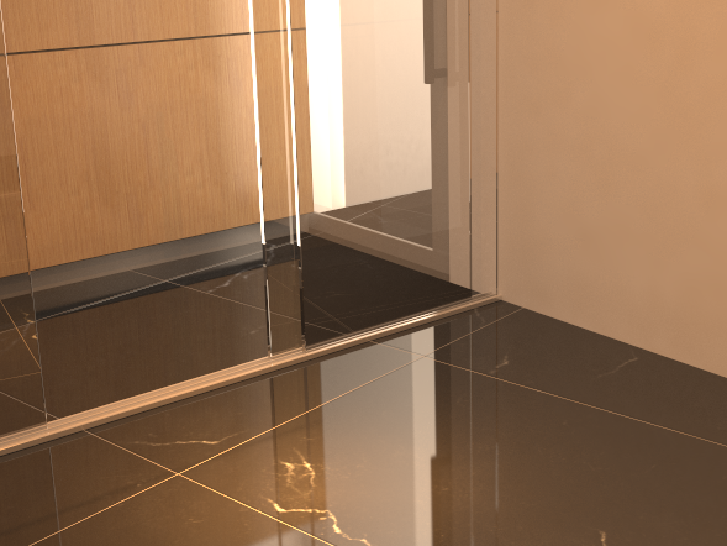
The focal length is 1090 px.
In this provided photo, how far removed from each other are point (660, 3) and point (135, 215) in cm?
229

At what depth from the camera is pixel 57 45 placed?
4.12m

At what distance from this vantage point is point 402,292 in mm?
3788

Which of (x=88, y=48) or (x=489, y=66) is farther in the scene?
(x=88, y=48)

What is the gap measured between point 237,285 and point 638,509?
213 cm

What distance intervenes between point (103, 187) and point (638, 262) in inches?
83.7

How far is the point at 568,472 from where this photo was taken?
2805 millimetres

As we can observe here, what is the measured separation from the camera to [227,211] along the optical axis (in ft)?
15.6

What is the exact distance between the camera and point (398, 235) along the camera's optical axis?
12.2 feet

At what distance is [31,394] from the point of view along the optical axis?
10.1 feet

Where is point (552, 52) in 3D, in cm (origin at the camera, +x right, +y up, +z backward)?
(63, 74, -362)

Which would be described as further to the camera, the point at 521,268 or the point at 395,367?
the point at 521,268

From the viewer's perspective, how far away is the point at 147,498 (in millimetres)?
2764

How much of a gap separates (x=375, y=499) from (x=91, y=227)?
6.99 ft

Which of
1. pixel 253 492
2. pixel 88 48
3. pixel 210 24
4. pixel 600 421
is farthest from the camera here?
pixel 210 24

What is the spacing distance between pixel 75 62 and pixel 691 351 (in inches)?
98.1

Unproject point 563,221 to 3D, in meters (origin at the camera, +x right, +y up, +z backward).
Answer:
(0.69, 0.18, -3.74)

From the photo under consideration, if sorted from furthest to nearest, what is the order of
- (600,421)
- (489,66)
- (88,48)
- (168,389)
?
(88,48) > (489,66) > (168,389) > (600,421)

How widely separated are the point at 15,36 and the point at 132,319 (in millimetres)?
1123

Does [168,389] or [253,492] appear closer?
[253,492]

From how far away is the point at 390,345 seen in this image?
12.1 feet

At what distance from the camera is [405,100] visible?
360cm

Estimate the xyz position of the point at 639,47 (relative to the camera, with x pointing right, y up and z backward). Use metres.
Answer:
(0.85, 0.70, -3.32)
